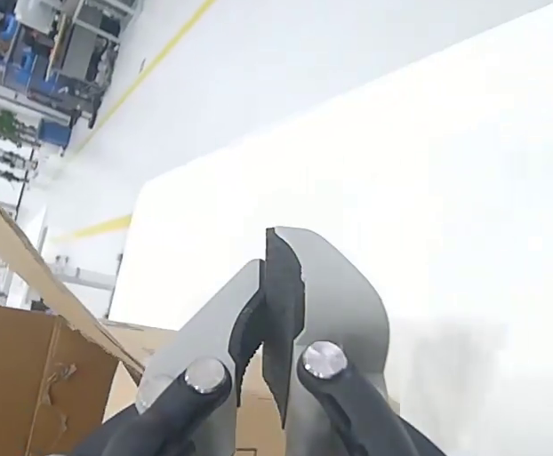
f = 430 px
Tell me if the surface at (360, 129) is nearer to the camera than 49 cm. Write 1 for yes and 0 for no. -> 1
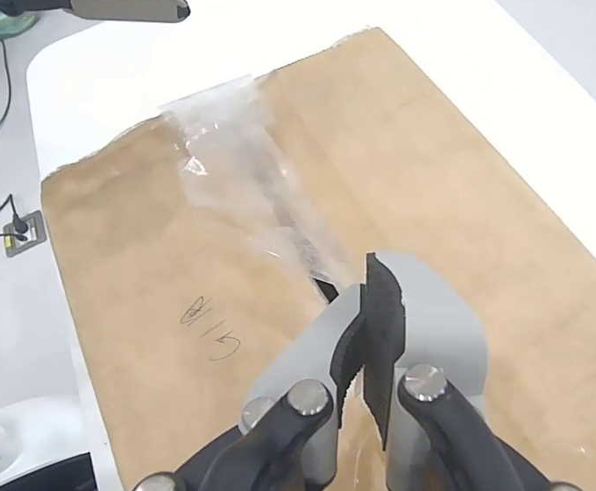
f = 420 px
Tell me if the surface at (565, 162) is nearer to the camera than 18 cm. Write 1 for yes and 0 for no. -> 0
